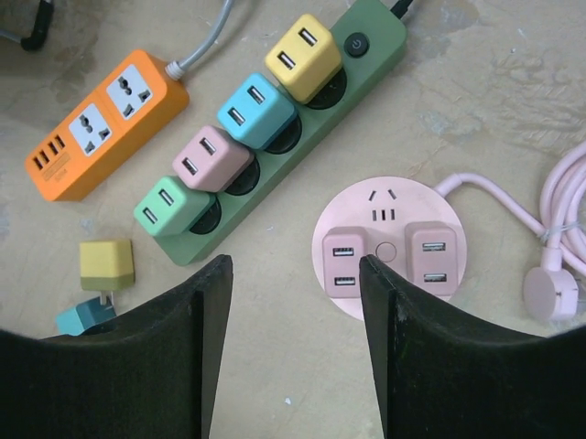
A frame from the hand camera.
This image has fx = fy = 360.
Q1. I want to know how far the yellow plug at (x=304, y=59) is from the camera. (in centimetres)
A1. 21.1

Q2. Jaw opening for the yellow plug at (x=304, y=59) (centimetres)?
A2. 3.9

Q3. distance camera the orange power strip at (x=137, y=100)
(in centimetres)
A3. 29.0

